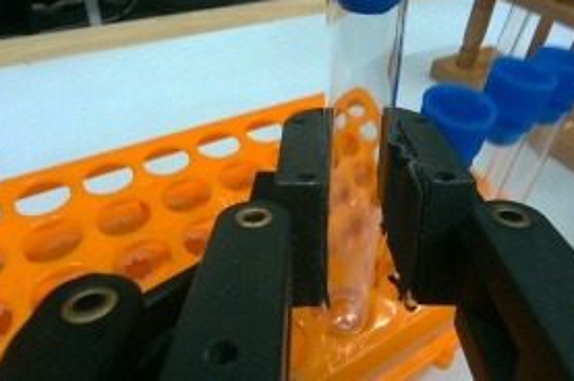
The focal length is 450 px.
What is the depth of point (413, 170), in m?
0.08
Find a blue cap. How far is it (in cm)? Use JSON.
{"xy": [521, 81], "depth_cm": 10.6}
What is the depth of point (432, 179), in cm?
7.3
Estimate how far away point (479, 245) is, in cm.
6.8
